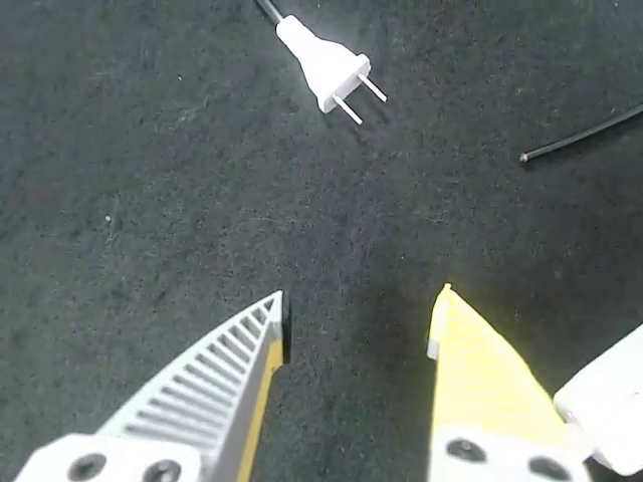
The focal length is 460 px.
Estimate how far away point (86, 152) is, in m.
0.18
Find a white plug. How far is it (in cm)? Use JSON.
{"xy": [334, 70], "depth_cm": 17.0}
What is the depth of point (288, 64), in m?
0.18
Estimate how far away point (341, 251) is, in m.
0.17
